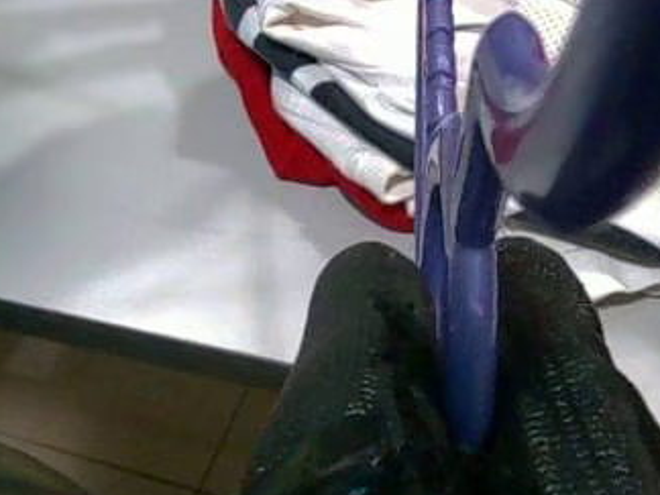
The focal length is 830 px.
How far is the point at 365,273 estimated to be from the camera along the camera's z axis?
7.8 centimetres

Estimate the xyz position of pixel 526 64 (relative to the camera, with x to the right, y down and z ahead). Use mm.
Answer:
(15, -14, 60)

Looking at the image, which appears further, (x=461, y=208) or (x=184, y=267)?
(x=184, y=267)

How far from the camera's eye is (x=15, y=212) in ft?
0.924

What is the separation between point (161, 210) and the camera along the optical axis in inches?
10.95

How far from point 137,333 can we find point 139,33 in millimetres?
163

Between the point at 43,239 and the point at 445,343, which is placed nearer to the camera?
the point at 445,343

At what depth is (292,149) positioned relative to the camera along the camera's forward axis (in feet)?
0.928

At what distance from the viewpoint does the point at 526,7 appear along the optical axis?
0.850 feet

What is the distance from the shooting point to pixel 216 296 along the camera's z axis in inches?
9.90

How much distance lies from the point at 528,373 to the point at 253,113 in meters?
0.250

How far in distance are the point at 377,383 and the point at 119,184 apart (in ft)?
0.785

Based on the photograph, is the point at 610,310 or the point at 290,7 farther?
the point at 290,7

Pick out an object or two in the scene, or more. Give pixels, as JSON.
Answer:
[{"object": "hanger", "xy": [445, 104]}]

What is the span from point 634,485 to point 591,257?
17.7 centimetres

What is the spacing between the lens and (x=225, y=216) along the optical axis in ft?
0.898

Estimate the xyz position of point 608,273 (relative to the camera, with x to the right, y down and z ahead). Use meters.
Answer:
(0.078, 0.007, 0.225)

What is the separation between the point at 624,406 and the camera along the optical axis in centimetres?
6.4
